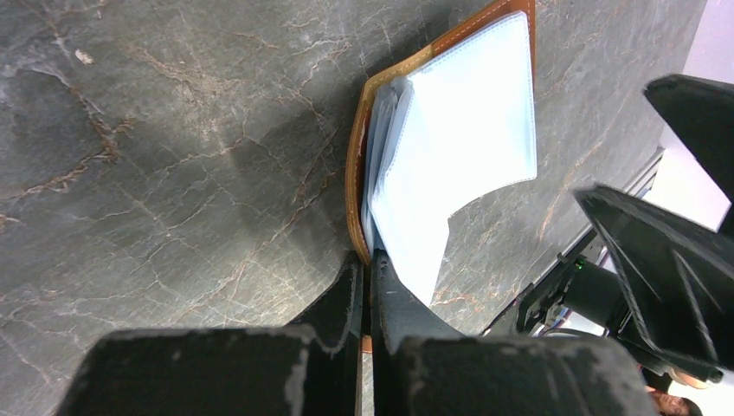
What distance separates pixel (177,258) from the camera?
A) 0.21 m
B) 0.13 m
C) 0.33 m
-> B
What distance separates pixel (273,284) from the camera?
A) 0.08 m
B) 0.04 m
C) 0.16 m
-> C
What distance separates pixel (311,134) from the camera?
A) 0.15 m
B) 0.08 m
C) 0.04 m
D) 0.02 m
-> A
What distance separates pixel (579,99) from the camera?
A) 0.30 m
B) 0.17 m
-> A
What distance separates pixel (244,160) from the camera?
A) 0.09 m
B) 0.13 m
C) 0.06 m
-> B
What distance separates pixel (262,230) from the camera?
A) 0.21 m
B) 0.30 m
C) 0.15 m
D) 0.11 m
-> C
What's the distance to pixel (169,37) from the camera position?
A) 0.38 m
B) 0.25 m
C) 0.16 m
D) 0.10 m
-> D
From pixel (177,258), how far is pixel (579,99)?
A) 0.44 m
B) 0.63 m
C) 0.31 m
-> C
